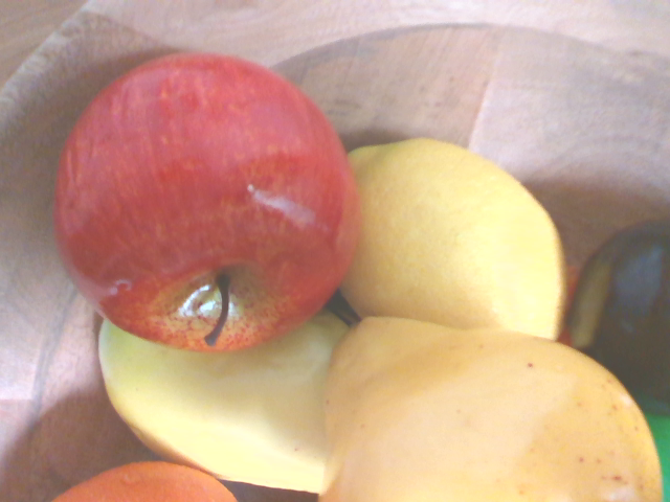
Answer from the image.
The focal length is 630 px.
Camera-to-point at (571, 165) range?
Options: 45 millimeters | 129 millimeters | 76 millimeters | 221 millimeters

221 millimeters

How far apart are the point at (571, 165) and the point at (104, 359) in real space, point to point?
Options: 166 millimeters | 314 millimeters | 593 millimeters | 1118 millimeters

166 millimeters

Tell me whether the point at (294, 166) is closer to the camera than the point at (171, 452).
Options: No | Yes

Yes

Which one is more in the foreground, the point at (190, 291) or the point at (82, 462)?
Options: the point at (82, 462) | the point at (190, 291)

the point at (190, 291)

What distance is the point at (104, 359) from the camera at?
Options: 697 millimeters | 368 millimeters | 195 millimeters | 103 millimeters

195 millimeters

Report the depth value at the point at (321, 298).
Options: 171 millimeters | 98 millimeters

171 millimeters

